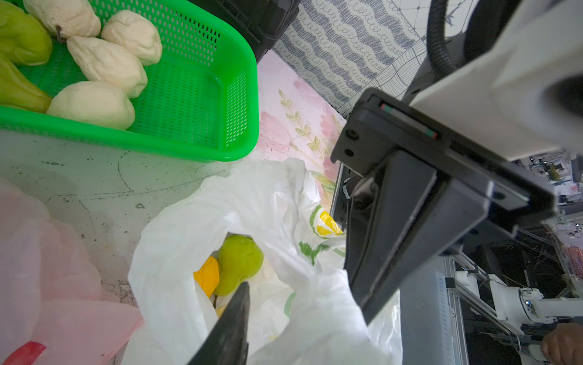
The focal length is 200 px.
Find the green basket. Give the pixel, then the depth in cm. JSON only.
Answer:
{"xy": [195, 104], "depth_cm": 39.8}

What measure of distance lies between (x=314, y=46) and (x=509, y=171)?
64.0cm

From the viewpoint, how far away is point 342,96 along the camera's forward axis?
0.706 meters

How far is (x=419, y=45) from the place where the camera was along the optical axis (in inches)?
20.98

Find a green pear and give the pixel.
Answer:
(240, 262)

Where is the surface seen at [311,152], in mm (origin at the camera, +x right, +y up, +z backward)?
(66, 61, -542)

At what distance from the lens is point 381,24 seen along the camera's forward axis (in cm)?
52.6

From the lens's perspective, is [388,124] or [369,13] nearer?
[388,124]

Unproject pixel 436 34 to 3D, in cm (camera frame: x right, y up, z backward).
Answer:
(7.1, 6.3, -9.7)

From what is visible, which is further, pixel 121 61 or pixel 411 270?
pixel 121 61

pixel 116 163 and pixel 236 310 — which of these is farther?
pixel 116 163

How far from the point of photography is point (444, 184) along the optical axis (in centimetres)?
9.4

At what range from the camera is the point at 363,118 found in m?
0.104

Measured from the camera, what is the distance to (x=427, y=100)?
0.097 metres

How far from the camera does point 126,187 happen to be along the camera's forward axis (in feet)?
0.979

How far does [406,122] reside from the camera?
105 millimetres

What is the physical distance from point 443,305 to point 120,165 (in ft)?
2.924

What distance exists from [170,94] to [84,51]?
0.390ft

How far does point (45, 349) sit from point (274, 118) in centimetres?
46.6
